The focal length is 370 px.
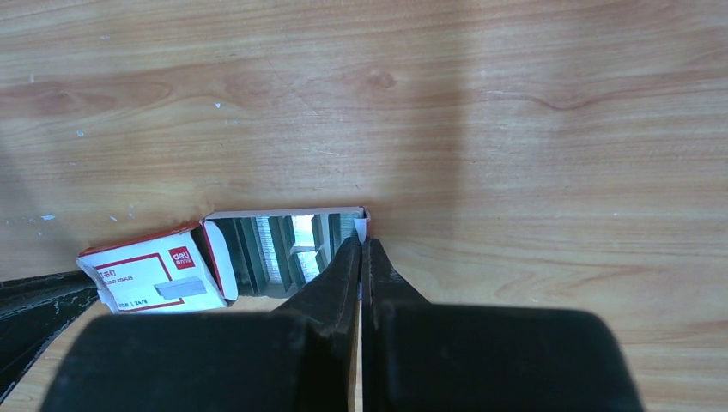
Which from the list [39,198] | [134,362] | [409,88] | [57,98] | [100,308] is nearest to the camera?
[134,362]

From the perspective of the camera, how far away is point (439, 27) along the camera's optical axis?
0.383 feet

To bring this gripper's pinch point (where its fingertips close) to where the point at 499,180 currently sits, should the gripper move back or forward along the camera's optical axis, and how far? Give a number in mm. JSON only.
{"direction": "back", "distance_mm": 18}

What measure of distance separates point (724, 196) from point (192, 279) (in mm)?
201

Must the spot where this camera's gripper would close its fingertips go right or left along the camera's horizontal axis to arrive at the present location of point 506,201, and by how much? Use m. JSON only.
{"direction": "right", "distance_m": 0.059}

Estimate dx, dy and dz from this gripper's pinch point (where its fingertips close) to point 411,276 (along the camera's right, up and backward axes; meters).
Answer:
(0.027, -0.012, -0.004)

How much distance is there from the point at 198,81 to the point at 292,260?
79 millimetres

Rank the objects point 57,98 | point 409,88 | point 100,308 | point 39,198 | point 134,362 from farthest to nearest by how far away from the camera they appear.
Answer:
point 100,308 → point 39,198 → point 57,98 → point 409,88 → point 134,362

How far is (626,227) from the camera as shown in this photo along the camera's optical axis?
12.9cm

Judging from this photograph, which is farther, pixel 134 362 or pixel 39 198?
pixel 39 198

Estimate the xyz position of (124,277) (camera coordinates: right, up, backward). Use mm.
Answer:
(-109, -34, -170)

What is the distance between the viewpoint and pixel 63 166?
0.545ft

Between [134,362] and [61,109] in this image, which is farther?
[61,109]

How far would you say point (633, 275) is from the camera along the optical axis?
135 millimetres

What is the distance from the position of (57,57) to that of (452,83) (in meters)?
0.155

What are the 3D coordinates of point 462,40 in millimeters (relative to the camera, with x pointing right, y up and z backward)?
(33, 52, -117)

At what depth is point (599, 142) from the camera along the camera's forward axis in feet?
0.396

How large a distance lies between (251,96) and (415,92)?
61 millimetres

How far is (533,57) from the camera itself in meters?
0.115

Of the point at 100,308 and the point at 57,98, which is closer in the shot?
the point at 57,98

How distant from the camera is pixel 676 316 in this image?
0.138 m

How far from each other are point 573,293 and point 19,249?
268mm

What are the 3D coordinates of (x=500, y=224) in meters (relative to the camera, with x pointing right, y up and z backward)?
(0.052, -0.008, -0.138)

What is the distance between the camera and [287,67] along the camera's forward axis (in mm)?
131

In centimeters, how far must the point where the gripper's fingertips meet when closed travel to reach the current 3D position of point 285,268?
2.8

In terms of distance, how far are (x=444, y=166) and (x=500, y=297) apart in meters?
0.060

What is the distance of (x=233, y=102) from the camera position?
13.9 centimetres
